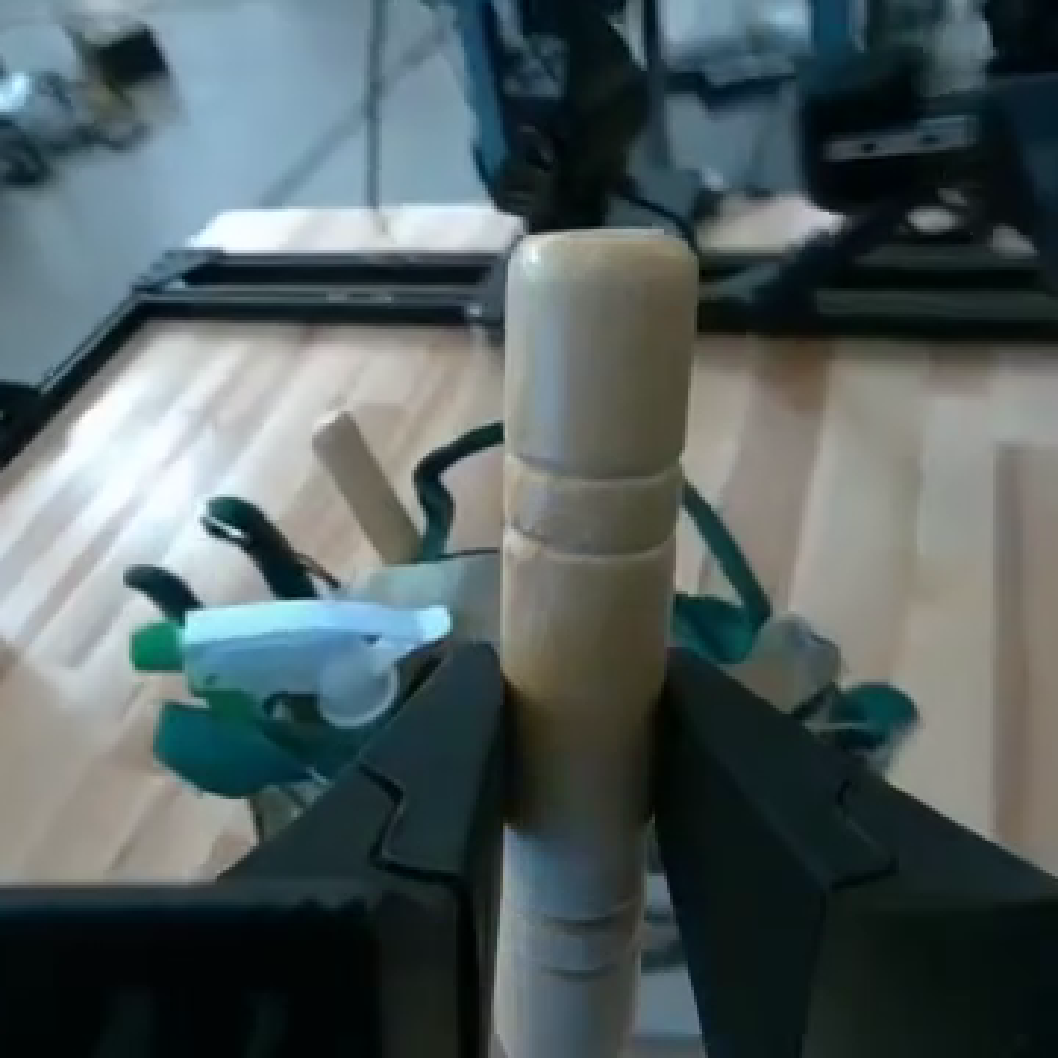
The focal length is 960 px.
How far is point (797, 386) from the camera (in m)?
0.578
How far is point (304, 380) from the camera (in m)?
0.700
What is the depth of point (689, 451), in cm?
55.6
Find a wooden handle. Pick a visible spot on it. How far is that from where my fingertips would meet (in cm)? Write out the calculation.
Where the fingertips would meet: at (571, 705), depth ≈ 11.0 cm
Wooden handle: at (603, 283), depth ≈ 8.2 cm
Ahead = object depth − fingertip depth = 8.2 − 11.0 = -2.8 cm
Right of the fingertips ≈ 0.0 cm
Down from the fingertips ≈ -4.1 cm
Straight-line distance = √(ahead² + right² + down²) = √((-2.8)² + 0.0² + (-4.1)²) = 5.0 cm
